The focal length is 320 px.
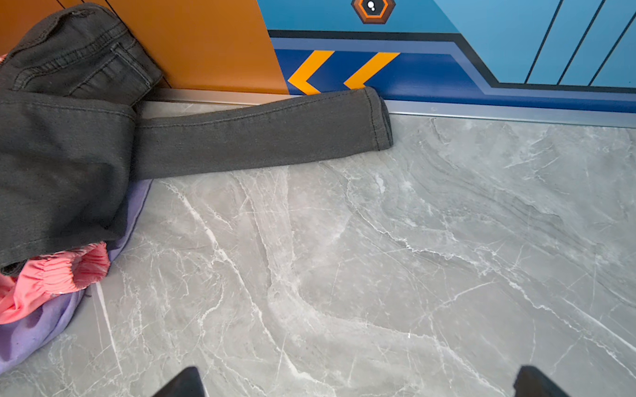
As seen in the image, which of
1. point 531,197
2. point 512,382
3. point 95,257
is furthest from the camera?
point 95,257

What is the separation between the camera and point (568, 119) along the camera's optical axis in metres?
0.353

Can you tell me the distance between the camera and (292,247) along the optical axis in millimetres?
352

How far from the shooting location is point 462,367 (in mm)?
263

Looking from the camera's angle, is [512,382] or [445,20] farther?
[445,20]

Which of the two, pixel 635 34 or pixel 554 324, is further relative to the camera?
pixel 635 34

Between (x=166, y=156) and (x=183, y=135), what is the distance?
0.032 meters

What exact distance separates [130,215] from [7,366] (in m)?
0.168

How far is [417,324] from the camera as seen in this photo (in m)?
0.287

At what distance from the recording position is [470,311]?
0.282 metres

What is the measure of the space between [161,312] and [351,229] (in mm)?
214

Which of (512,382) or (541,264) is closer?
(512,382)

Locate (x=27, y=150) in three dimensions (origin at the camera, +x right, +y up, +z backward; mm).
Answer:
(-274, 43, -343)

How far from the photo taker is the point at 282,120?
420 millimetres

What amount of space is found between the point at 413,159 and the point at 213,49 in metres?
0.305

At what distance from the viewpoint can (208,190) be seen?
1.343 ft

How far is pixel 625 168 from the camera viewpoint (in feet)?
1.001

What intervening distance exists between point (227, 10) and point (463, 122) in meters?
0.312

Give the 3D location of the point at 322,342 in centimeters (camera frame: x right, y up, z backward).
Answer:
(0.6, -12.8, -30.1)

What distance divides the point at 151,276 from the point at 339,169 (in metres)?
0.237

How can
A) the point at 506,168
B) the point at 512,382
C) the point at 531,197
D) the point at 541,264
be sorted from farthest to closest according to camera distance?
1. the point at 506,168
2. the point at 531,197
3. the point at 541,264
4. the point at 512,382

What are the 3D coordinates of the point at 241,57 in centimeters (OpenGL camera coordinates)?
(-10.1, 18.1, -45.3)

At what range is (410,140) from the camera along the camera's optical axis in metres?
0.380
